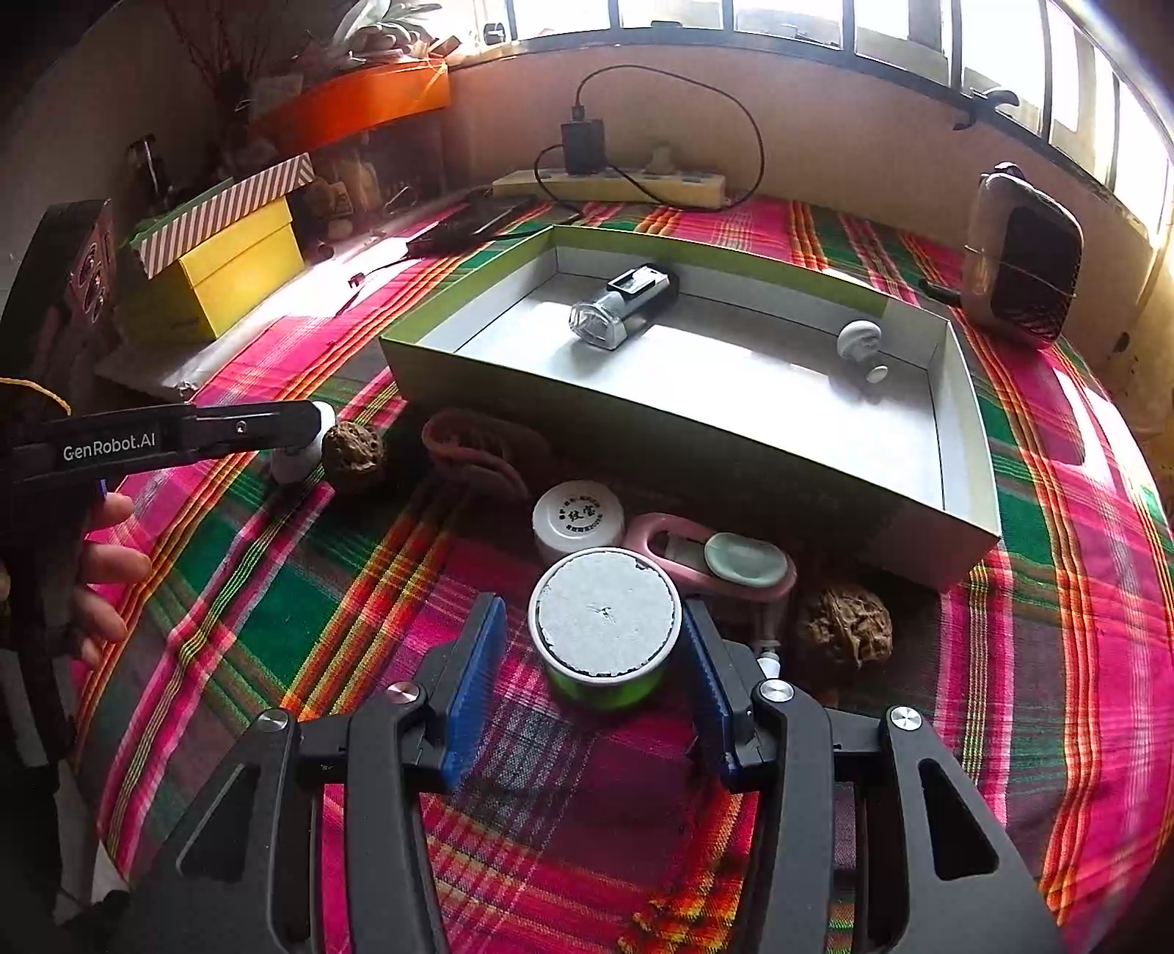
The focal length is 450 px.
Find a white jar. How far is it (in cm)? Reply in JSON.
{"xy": [580, 516], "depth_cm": 13.0}
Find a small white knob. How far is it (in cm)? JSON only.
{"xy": [857, 341], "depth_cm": 18.1}
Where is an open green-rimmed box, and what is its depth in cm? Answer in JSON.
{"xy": [969, 439], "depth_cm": 12.7}
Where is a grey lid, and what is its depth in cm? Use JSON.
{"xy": [603, 628], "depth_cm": 9.5}
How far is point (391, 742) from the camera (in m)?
0.06
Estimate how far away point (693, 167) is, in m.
0.44
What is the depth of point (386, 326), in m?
0.26
